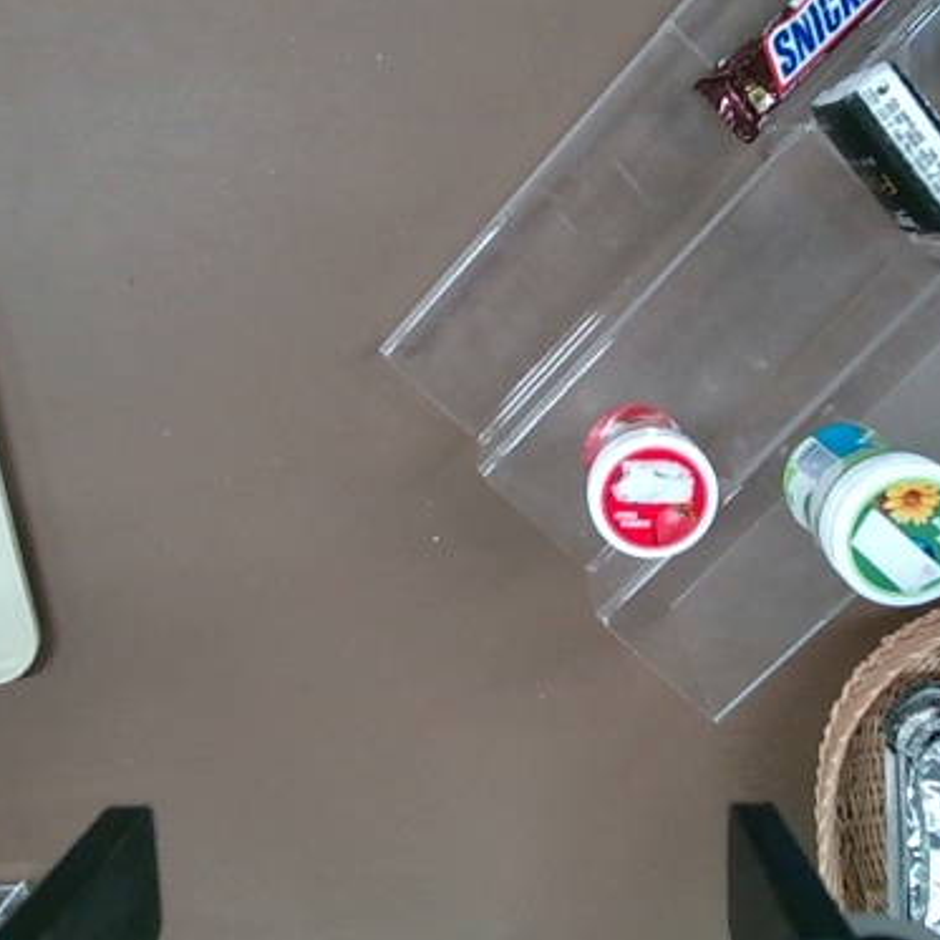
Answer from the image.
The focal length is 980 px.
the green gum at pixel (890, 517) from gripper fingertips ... 246 millimetres
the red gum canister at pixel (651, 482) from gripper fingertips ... 268 millimetres
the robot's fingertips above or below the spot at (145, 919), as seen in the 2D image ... above
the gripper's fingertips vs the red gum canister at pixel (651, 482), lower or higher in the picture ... lower
